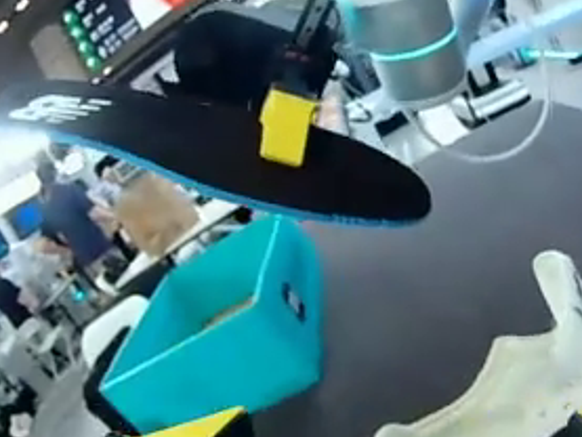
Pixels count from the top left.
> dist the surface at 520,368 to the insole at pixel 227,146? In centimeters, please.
23.4
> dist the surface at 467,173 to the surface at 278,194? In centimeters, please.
73.9
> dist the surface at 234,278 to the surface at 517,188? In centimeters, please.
57.4
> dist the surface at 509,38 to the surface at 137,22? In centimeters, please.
555.9
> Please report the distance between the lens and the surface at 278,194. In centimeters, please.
20.5
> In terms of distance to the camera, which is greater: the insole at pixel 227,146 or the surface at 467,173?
surface at 467,173
